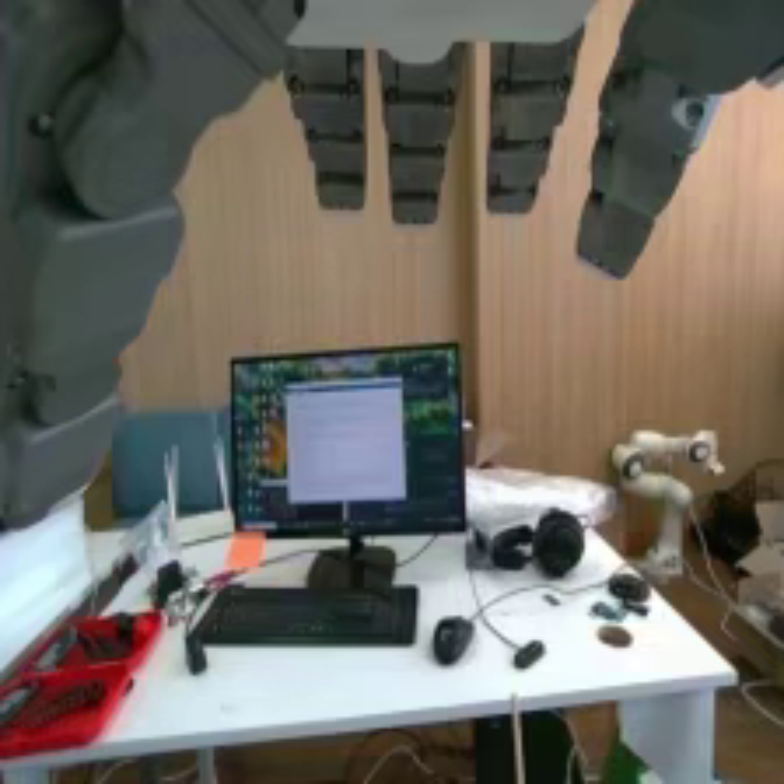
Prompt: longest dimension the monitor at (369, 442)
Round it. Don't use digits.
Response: Fifty-four centimetres.

